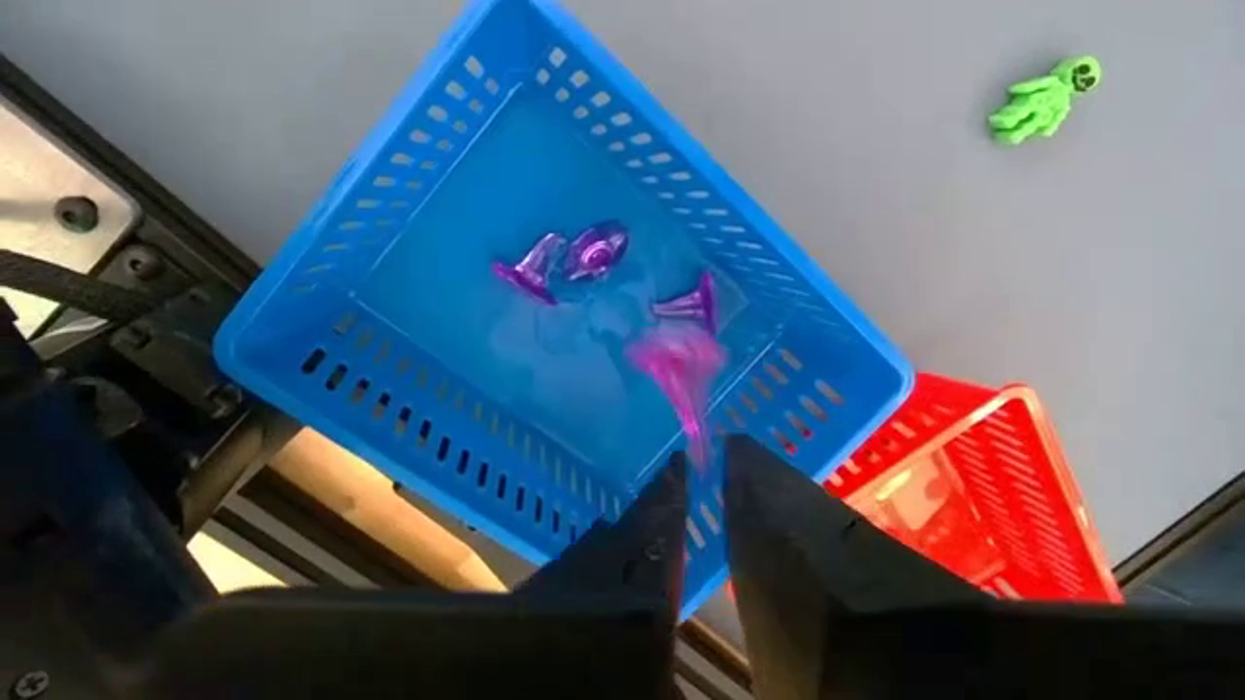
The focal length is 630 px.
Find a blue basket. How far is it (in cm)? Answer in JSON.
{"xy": [390, 253], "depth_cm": 19.8}
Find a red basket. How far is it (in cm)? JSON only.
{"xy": [975, 494], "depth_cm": 26.5}
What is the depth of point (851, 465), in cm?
21.2
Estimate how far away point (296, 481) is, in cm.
22.0
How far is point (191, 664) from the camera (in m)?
0.036
